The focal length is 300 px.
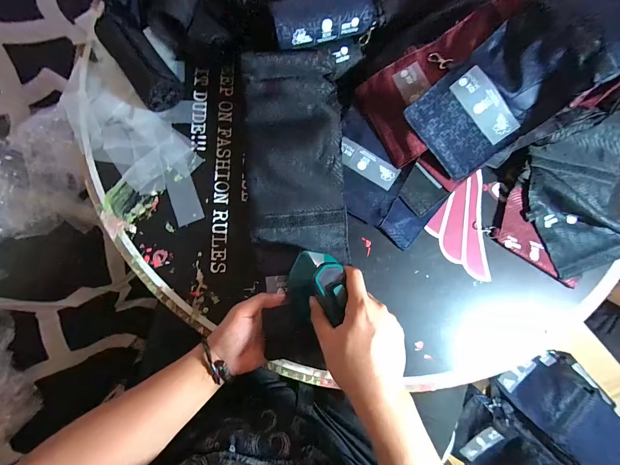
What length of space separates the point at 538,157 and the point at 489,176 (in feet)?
0.225

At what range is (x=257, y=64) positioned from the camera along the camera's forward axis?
0.414m

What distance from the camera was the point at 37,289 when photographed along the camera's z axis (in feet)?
2.213

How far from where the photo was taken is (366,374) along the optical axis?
297 millimetres

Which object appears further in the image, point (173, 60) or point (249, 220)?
point (173, 60)

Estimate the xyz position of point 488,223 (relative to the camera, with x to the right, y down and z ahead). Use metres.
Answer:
(0.281, -0.015, 0.468)

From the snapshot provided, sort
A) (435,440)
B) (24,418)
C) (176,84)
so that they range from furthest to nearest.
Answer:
(24,418) → (176,84) → (435,440)

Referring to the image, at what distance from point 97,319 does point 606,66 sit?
1.000 meters

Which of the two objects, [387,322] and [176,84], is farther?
[176,84]

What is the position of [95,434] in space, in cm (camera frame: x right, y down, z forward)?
(-21.9, 20.7, 30.3)

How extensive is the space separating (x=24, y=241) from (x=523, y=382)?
1.173 m

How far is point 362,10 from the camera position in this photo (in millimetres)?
416

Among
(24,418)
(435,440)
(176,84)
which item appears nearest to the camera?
(435,440)

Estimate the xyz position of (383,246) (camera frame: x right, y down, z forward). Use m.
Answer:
(0.111, 0.021, 0.451)

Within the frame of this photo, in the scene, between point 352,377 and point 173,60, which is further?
point 173,60

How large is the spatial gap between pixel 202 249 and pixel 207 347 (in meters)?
0.140

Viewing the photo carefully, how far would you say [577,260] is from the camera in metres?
0.466

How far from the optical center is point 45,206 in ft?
2.079

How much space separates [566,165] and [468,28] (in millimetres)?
251

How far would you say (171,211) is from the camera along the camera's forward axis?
1.457 feet

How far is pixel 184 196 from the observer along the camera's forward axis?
44.9 cm

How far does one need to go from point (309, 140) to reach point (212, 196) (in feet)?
0.551

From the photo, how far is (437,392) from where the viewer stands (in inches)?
16.78
